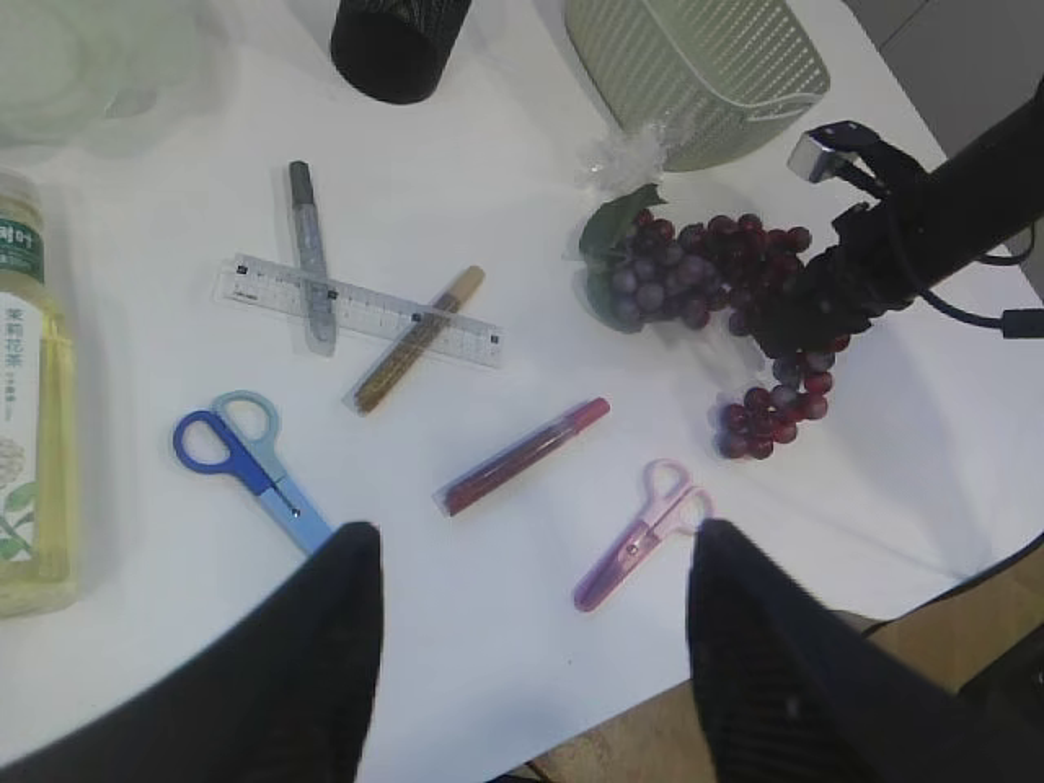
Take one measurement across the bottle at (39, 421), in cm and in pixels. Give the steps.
Actual size ≈ 18.9 cm
Endpoints: (39, 207), (39, 610)
Apparent size = 610 - 207 = 403 px
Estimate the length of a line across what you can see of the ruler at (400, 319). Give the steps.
Actual size ≈ 16.7 cm
Endpoints: (219, 274), (501, 344)
Apparent size = √((501 - 219)² + (344 - 274)²) = 291 px
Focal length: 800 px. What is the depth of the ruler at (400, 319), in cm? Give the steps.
Depth = focal length × actual size / apparent size = 800 × 16.7 / 291 = 45.9 cm
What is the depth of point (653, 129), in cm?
61.2
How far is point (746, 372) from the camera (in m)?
0.584
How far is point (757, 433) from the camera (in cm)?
52.7
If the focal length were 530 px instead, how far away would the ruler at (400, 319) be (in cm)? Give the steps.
Depth = focal length × actual size / apparent size = 530 × 16.7 / 291 = 30.4 cm
